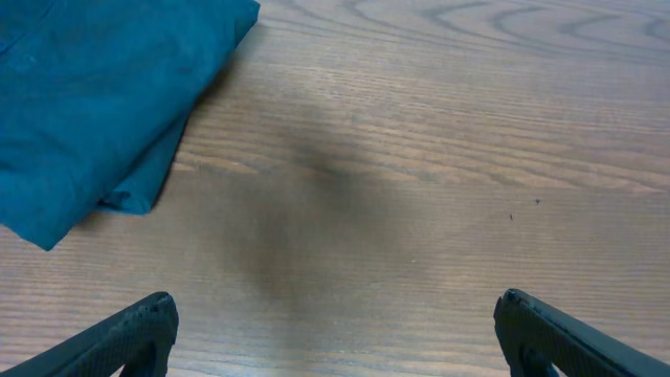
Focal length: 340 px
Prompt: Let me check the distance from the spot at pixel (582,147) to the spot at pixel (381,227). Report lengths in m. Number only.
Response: 0.27

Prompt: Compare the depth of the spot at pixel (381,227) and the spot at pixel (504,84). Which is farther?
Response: spot at pixel (504,84)

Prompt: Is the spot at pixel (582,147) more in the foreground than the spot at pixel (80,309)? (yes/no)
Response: no

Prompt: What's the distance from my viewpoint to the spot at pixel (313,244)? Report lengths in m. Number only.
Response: 0.31

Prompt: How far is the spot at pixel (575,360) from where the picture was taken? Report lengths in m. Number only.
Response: 0.07

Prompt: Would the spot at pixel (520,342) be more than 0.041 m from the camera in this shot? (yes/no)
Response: yes

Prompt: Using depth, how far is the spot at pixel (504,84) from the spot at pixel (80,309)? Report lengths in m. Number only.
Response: 0.50

